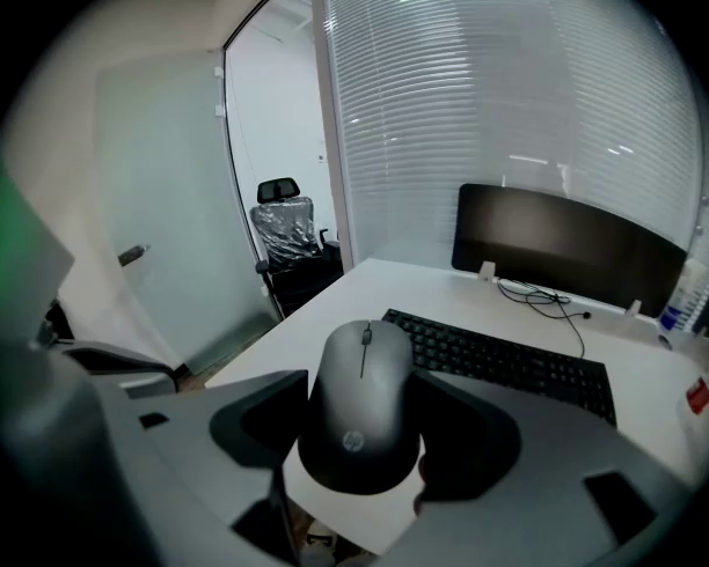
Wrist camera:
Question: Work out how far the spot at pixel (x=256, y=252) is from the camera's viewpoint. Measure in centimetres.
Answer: 125.9cm

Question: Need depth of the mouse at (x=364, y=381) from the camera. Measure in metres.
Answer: 0.084m

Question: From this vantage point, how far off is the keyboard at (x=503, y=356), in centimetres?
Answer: 20.8cm

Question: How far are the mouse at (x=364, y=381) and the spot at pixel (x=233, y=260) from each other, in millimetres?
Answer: 1438mm

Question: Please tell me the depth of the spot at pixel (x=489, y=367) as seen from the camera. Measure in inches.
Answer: 7.9in

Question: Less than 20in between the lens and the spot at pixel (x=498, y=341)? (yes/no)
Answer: yes

